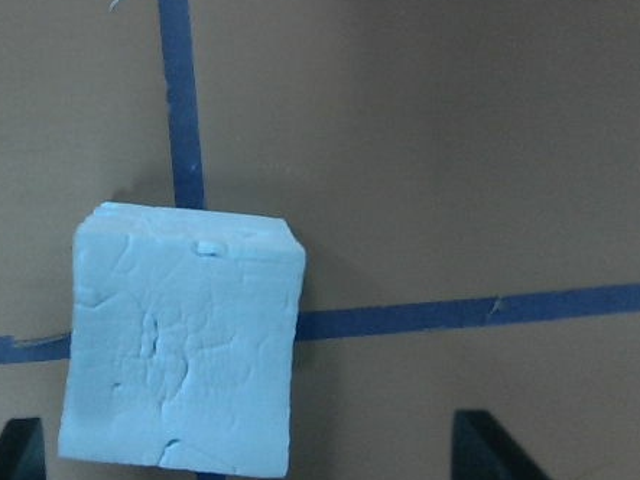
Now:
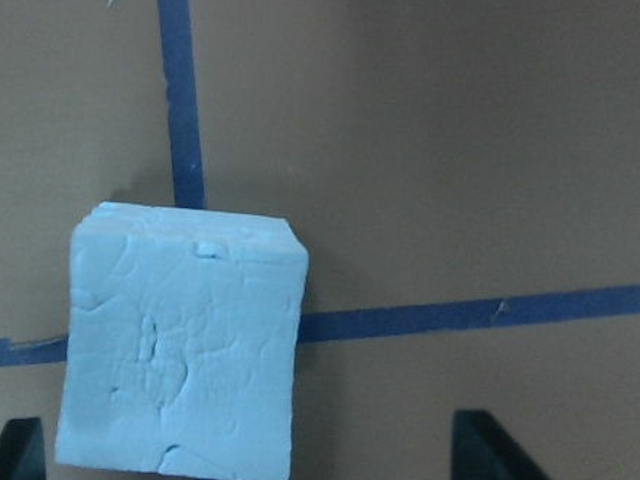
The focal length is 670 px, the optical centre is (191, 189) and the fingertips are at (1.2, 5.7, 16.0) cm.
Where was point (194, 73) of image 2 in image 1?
[194, 75]
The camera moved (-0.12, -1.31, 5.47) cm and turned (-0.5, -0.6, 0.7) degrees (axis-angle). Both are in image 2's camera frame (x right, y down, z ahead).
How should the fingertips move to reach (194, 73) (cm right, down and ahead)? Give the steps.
Match in image 1: (194, 75)
Lens distortion: small
Without the rotation = (194, 75) rotated by (0.5, 0.6, -0.7) degrees = (200, 69)
Disparity in x = 200 - 194 = 6 px, too small to triangulate
Estimated depth ≈ 18.7 cm
Right of the camera = (x - centre x) × depth / focal length = (194 - 191) × 18.7 / 670 = 0.1 cm
Down from the camera = (y - centre y) × depth / focal length = (73 - 189) × 18.7 / 670 = -3.2 cm
Offset = (right, down, depth) - fingertips = (0.1, -3.2, 18.7) - (1.2, 5.7, 16.0) = (-1.1, -8.9, 2.7) cm
Between the fingers? no
